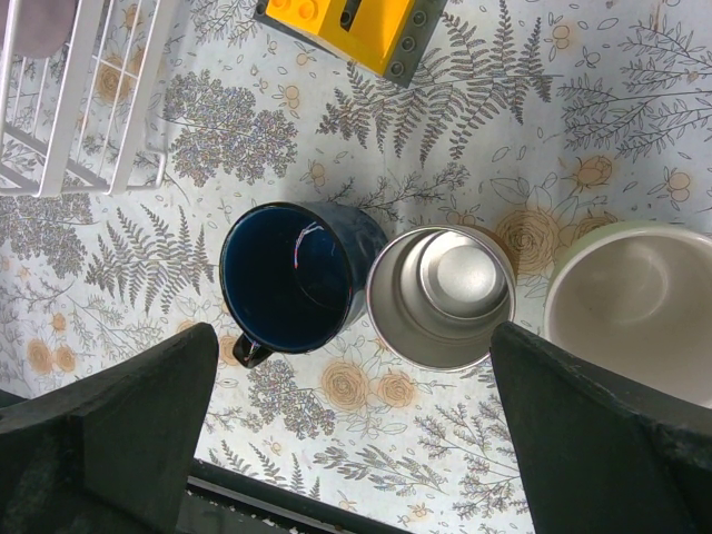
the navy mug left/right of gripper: left
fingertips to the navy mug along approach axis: 6.3 inches
